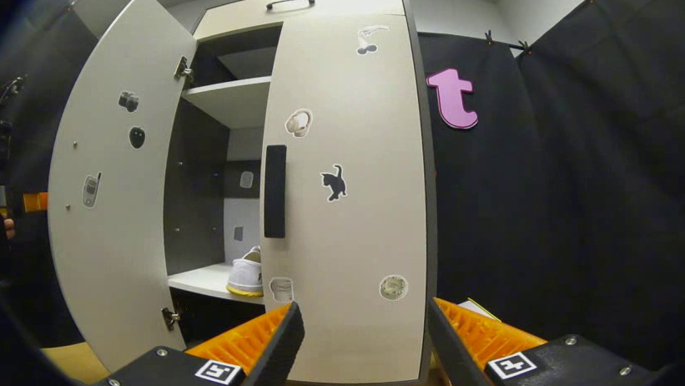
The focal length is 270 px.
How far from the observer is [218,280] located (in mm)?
503

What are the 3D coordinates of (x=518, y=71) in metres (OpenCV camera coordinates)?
(0.767, -0.595, 0.865)

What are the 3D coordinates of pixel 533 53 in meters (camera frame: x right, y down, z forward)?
(0.851, -0.701, 0.804)

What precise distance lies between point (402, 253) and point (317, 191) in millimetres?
163

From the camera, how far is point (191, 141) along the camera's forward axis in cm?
55.5

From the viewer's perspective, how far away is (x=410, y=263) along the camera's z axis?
37.5cm

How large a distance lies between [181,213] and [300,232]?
333 millimetres

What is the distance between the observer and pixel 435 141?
0.889 m

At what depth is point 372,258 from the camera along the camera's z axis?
0.381m

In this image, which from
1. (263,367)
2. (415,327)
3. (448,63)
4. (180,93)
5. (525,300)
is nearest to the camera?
(263,367)

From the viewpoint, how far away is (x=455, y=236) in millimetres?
831

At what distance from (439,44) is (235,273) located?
1.204 metres

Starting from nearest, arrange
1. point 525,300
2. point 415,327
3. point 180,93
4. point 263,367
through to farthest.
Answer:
point 263,367 → point 415,327 → point 180,93 → point 525,300

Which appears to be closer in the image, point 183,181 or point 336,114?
point 336,114

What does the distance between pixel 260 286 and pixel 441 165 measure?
0.724 metres

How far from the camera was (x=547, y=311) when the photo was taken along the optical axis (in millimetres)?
667

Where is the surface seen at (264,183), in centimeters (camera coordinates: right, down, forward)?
(-10.9, -1.4, 36.4)

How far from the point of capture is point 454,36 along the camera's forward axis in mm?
951

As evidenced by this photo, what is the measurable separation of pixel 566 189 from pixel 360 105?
829 mm

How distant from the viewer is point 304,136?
407mm

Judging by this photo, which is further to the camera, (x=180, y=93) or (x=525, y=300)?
(x=525, y=300)

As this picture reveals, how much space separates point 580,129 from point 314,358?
1.064m

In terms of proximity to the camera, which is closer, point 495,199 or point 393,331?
point 393,331
